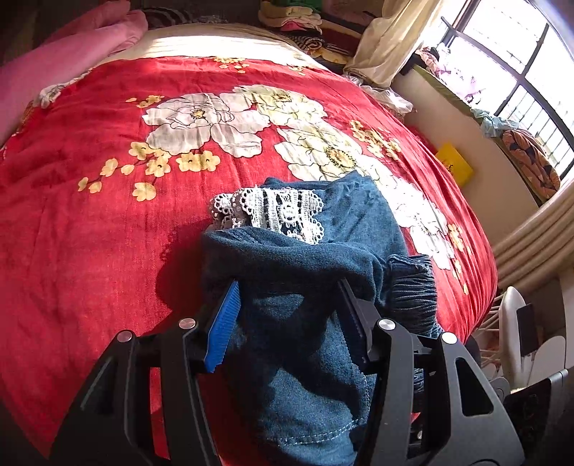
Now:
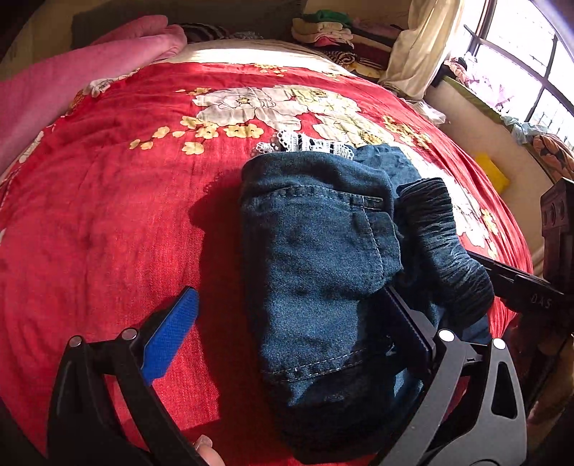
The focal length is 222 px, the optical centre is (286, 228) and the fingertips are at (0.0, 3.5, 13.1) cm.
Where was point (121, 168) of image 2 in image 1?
[72, 220]
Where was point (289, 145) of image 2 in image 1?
[254, 210]
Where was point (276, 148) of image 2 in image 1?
[238, 210]
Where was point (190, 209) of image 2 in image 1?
[151, 280]
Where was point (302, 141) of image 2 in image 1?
[268, 202]
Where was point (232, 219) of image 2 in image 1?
[196, 291]
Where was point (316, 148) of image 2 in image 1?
[284, 209]
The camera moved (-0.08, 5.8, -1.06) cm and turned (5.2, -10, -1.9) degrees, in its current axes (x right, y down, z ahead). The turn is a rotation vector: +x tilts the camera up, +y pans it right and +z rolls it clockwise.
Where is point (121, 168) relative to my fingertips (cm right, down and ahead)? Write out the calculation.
In image 1: (72, 220)
Lens distortion: too large to triangulate
Depth ≈ 16.3 cm
Right of the camera ≈ -15.9 cm
Down from the camera ≈ -5.8 cm
From the fingertips = (right, down, depth) − fingertips = (-15.9, -5.8, 16.3) − (0.0, 3.5, 13.1) = (-15.9, -9.3, 3.2) cm
Is that point where the fingertips would close? no
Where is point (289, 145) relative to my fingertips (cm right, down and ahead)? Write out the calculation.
In image 1: (254, 210)
Lens distortion: small
Without the rotation = (254, 210) rotated by (-5.2, 10, 1.9) degrees = (293, 230)
Disparity in y = 230 − 145 = 85 px
Pixels from centre = 230 − 228 = 2 px
Depth = (focal length × move down − pixels from centre × move ahead) ÷ disparity = (222 × 5.8 − 2 × (-1.06)) ÷ 85 = (1287.6 − (-2.12)) ÷ 85 = 1289.72 ÷ 85 = 15.2 cm
Right of the camera ≈ 0.2 cm
Down from the camera ≈ -6.0 cm
From the fingertips = (right, down, depth) − fingertips = (0.2, -6.0, 15.2) − (0.0, 3.5, 13.1) = (0.2, -9.5, 2.1) cm
Is that point where the fingertips would close? no
